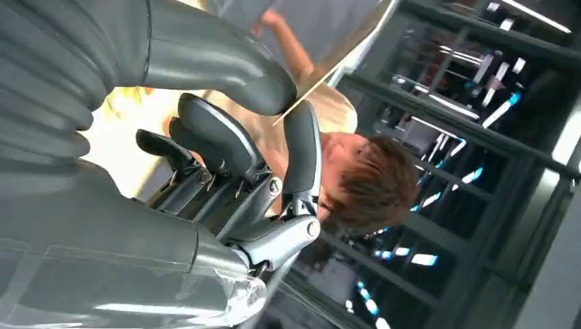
Quick one: depth of the spot at pixel (x=452, y=253) (centimeters)?

264 centimeters

Which would the camera see as farther away: the spot at pixel (x=160, y=128) or the spot at pixel (x=449, y=293)?

The spot at pixel (x=449, y=293)

Any idea how far the spot at pixel (x=160, y=128) is from the spot at pixel (x=507, y=212) (centimeters)?

305 centimeters

what depth is the spot at pixel (x=473, y=229) at
(in centimeters)

267 centimeters

how far away is the spot at pixel (x=536, y=192) from the camera in this shot
(in centimeters)

262 centimeters

At what distance from the camera does the spot at pixel (x=507, y=212) appear (centimeters)?

264 centimeters

